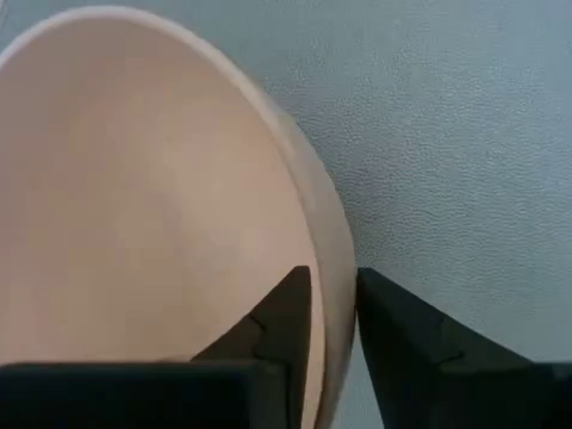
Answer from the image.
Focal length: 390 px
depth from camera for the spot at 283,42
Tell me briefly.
15.9 centimeters.
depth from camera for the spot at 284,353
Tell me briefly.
6.0 centimeters.
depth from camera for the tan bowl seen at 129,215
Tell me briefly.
16.0 centimeters.
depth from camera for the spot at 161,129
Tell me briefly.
14.6 centimeters.
